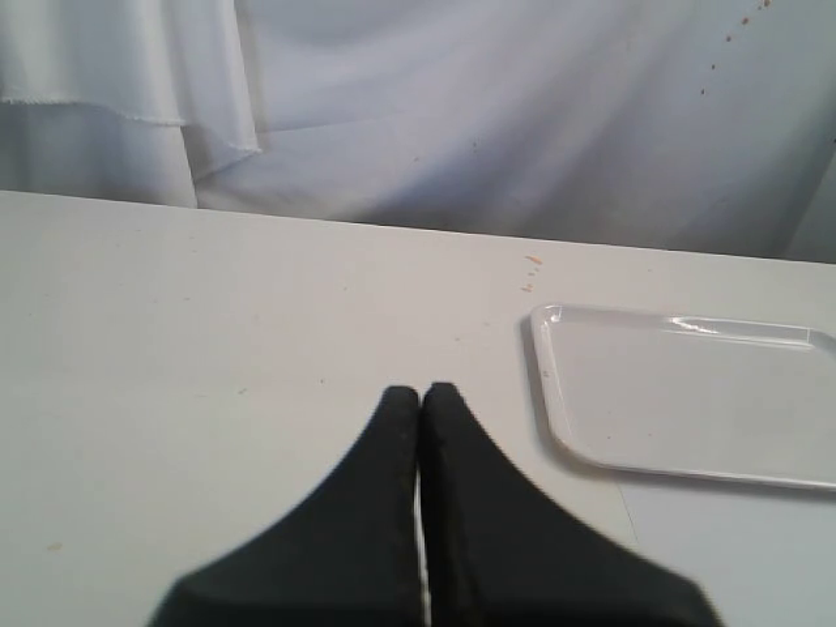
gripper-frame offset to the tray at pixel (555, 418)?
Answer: Right: 3.7 inches, down: 6.6 inches, forward: 10.9 inches
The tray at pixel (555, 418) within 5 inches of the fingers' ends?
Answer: No
